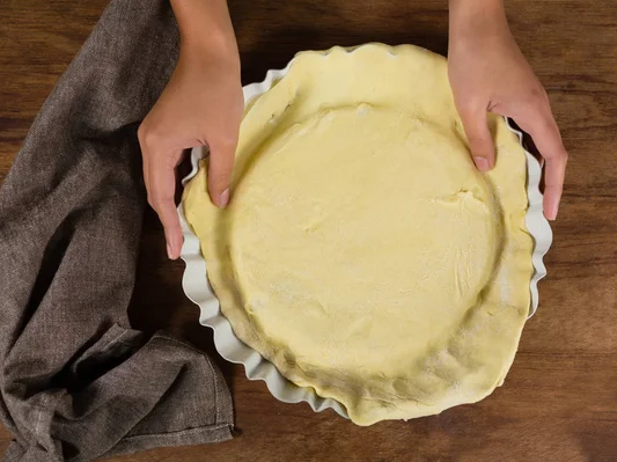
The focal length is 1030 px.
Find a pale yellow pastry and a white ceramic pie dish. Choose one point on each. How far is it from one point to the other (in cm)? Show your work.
Pale yellow pastry: pixel (371, 235), depth ≈ 81.1 cm
White ceramic pie dish: pixel (261, 364), depth ≈ 79.2 cm
Difference across the image ≈ 13.0 cm
Depth difference = 81.1 - 79.2 = 1.9 cm
Straight-line distance = sqrt(difference across the image^2 + depth difference^2) = sqrt(13.0^2 + 1.9^2) = 13.1 cm
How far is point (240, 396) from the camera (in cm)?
84.4
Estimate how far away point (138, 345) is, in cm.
83.1
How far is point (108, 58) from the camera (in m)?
0.80
